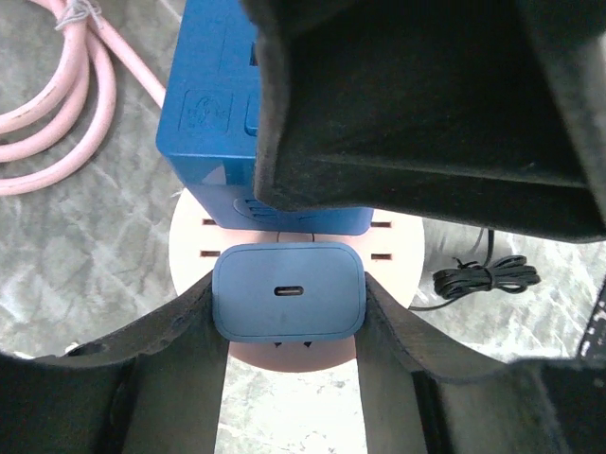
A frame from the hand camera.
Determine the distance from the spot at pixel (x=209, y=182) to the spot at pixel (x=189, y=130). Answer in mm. 16 mm
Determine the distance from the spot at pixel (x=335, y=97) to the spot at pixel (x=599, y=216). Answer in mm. 46 mm
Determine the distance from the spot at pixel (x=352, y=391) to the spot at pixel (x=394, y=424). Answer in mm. 142 mm
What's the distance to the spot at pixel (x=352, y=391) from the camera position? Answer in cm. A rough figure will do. 21 cm
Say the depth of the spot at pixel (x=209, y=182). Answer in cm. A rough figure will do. 11 cm
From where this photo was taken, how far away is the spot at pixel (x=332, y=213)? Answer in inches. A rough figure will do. 5 in
